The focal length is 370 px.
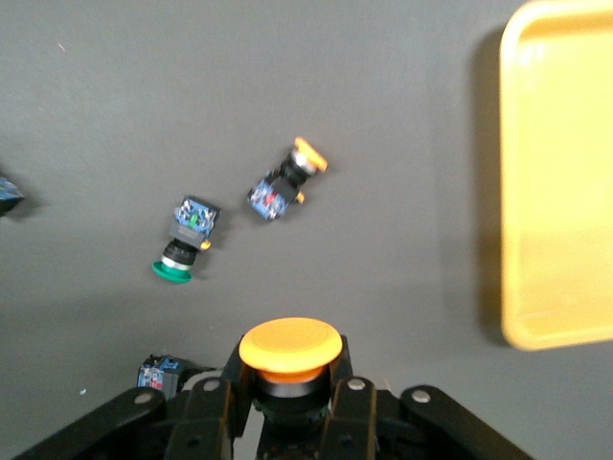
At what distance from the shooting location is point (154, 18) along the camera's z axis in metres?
0.327

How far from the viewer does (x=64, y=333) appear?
0.373 meters

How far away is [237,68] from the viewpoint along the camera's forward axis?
33.9cm

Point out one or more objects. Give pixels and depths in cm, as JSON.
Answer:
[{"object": "orange-yellow-capped button", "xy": [290, 345], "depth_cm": 13.5}]

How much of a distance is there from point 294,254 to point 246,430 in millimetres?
208

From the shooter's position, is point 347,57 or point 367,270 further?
point 367,270

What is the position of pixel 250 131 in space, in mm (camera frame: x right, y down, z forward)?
(-56, -94, 350)

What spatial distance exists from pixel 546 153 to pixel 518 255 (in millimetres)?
106

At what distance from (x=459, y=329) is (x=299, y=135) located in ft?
0.874

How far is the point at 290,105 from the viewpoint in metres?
0.348

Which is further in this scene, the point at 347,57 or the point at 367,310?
the point at 367,310

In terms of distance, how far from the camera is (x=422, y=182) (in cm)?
36.9

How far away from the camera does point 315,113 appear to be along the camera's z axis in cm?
35.1

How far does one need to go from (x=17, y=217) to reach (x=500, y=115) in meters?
0.475

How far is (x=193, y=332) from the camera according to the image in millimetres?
382

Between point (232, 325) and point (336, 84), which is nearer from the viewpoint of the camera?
point (336, 84)

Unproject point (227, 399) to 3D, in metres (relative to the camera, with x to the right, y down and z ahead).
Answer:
(-0.025, 0.051, 0.112)

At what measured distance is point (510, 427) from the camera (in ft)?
1.409
